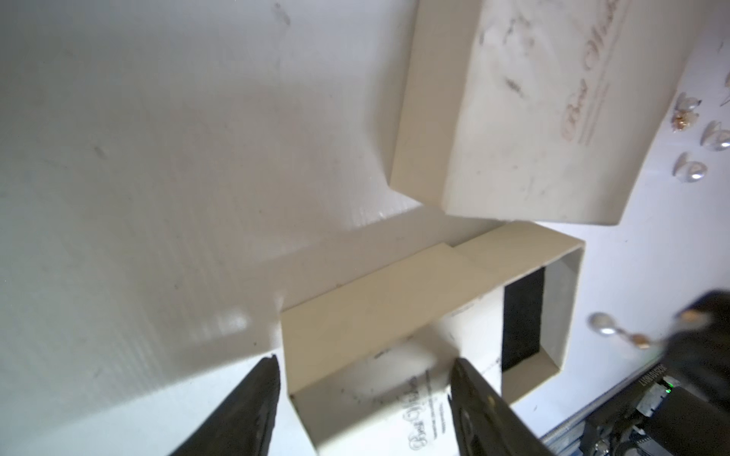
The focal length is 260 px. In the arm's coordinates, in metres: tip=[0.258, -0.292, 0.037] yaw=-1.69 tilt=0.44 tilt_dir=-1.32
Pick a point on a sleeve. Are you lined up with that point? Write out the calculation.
Sleeve: at (375, 301)
Where the gripper would land: (363, 370)
Gap right in the image ≈ 0.006 m
Gap up in the image ≈ 0.023 m
Image right, in the arm's axes = (cos(yaw), sin(yaw)) = (cos(-1.69), sin(-1.69)) = (-0.119, -0.993)
Image up, in the arm's axes = (-sin(yaw), cos(yaw)) = (0.993, -0.119)
Move = gap right · image right + gap up · image up = 0.006 · (-0.119, -0.993) + 0.023 · (0.993, -0.119) = (0.022, -0.009) m
Target = tip + move = (0.258, -0.292) + (0.022, -0.009) = (0.280, -0.301) m
Length of the move = √(0.022² + (-0.009)²) = 0.024 m
Lined up (within 0.02 m)? 0.024 ≥ 0.02, so no
